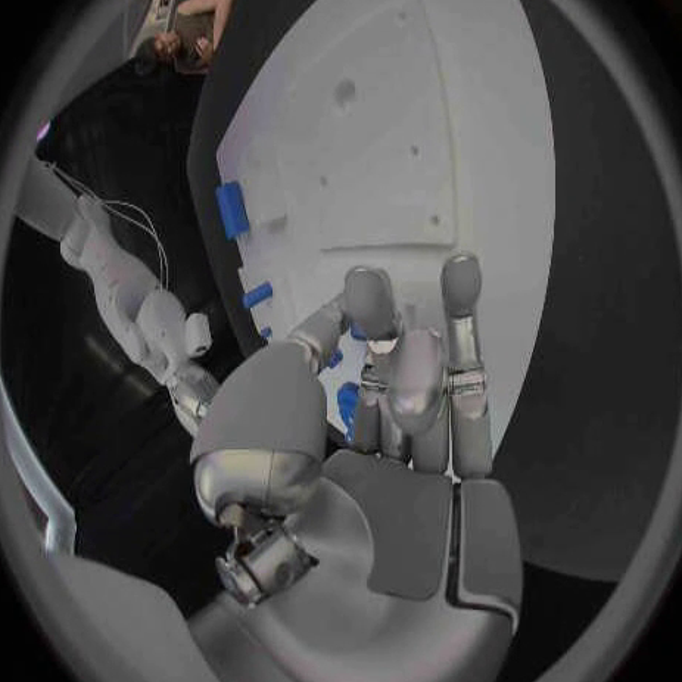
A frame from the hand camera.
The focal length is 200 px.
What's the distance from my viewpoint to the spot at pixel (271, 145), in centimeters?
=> 14.9
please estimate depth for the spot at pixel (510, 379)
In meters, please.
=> 0.094
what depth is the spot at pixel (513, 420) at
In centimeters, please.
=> 10.3
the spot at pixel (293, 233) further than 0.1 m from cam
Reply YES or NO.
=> YES
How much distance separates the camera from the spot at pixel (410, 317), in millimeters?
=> 127
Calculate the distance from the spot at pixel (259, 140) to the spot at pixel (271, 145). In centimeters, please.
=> 1.2
